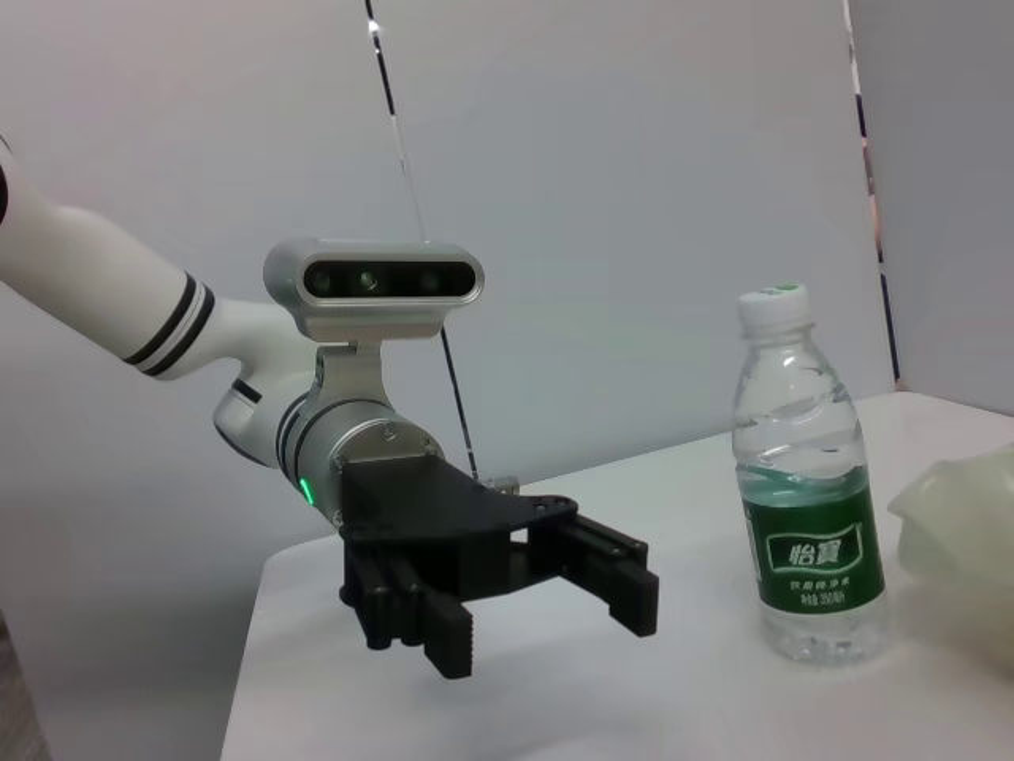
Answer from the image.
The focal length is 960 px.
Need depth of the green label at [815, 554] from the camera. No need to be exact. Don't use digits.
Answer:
Forty-five centimetres.
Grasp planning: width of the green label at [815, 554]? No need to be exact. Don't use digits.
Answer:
Six centimetres.
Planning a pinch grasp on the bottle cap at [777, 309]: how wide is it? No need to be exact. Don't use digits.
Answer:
Three centimetres.
